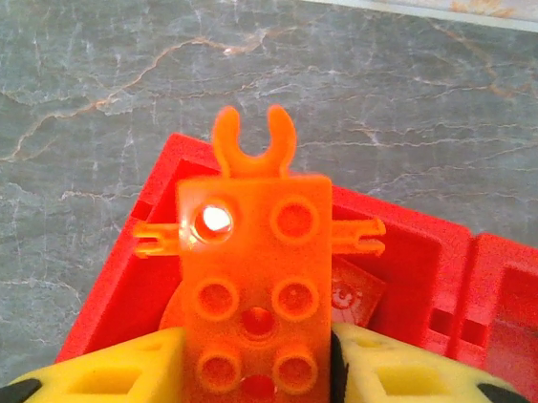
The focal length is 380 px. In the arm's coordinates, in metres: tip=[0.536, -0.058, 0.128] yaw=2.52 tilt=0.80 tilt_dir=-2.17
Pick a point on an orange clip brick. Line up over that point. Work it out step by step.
Orange clip brick: pixel (258, 235)
Where the gripper would land: (255, 344)
Error right in the image ~ 0.002 m
Error up in the image ~ 0.021 m
Image right, in the arm's axes = (cos(yaw), sin(yaw)) = (cos(2.52), sin(2.52)) = (-0.813, 0.582)
Image up, in the arm's axes = (-sin(yaw), cos(yaw)) = (-0.582, -0.813)
Move = error right * image right + error up * image up = 0.002 * (-0.813, 0.582) + 0.021 * (-0.582, -0.813) = (-0.014, -0.016) m
Target = tip + move = (0.536, -0.058) + (-0.014, -0.016) = (0.522, -0.074) m
Distance to move = sqrt((-0.014)**2 + (-0.016)**2) = 0.021 m
Lined up to begin with (within 0.02 m)? 0.021 >= 0.02, so no
